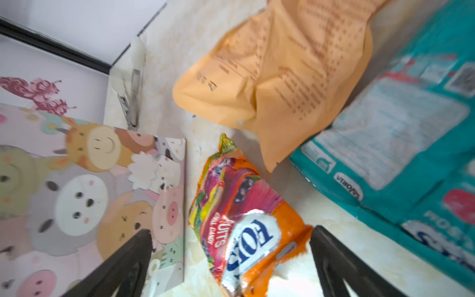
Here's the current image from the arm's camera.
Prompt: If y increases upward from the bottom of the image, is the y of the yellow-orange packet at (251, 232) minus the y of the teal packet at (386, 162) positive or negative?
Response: negative

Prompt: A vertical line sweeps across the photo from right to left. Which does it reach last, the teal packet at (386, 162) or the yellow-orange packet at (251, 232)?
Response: the yellow-orange packet

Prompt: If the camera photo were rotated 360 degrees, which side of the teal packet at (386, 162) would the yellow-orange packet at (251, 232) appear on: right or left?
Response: left

